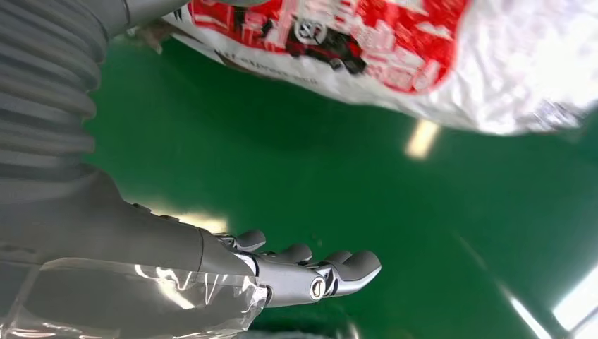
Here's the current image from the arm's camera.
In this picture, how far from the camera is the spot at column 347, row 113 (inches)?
I'd estimate 10.7 inches.
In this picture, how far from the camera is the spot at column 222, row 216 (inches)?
I'd estimate 12.4 inches.
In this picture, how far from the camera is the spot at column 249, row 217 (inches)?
I'd estimate 12.4 inches.
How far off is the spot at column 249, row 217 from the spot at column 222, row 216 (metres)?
approx 0.028 metres
